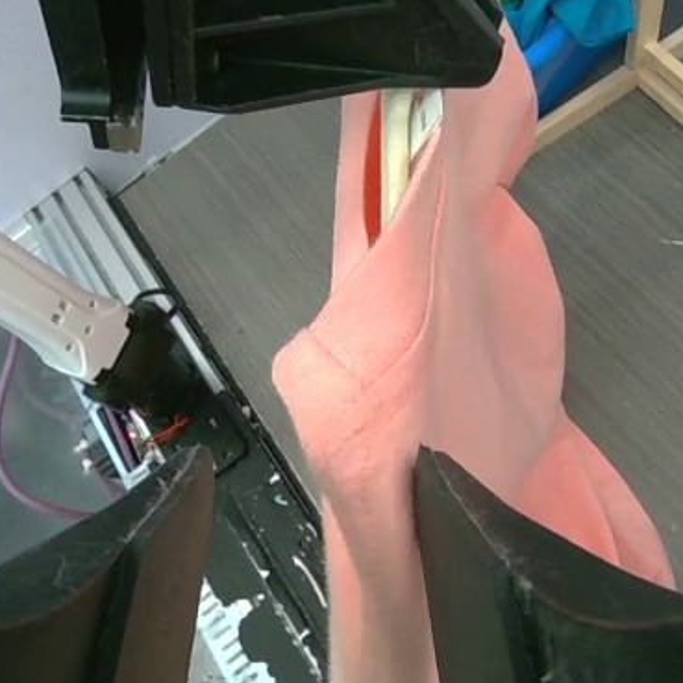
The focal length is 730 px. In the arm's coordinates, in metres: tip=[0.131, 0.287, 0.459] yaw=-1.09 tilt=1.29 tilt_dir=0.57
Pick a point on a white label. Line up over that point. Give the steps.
White label: at (428, 102)
Going straight down, the gripper lands at: (310, 461)
Offset right in the picture ≈ 0.028 m
Offset up in the picture ≈ 0.099 m
Picture right, in the arm's axes = (cos(yaw), sin(yaw)) = (cos(-1.09), sin(-1.09)) = (0.462, -0.887)
Picture up, in the arm's axes = (-sin(yaw), cos(yaw)) = (0.887, 0.462)
Move = offset right × picture right + offset up × picture up = 0.028 × (0.462, -0.887) + 0.099 × (0.887, 0.462) = (0.101, 0.021) m
New position = tip + move = (0.131, 0.287) + (0.101, 0.021) = (0.232, 0.308) m
Distance to move = √(0.101² + 0.021²) = 0.103 m
Lined up already (within 0.02 m)? 0.103 ≥ 0.02, so no
